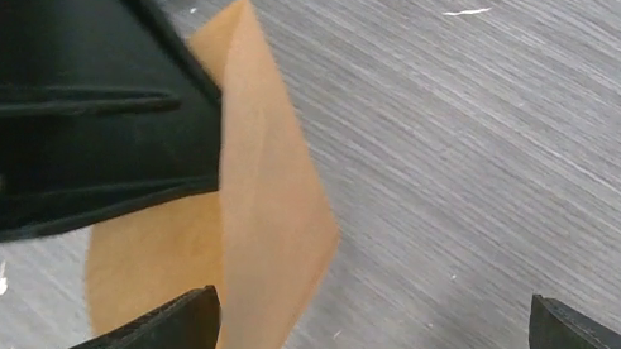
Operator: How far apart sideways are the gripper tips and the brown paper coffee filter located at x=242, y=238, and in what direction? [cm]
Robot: 3.3cm to the left.
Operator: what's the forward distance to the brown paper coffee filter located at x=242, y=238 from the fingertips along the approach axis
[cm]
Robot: 1.0cm.
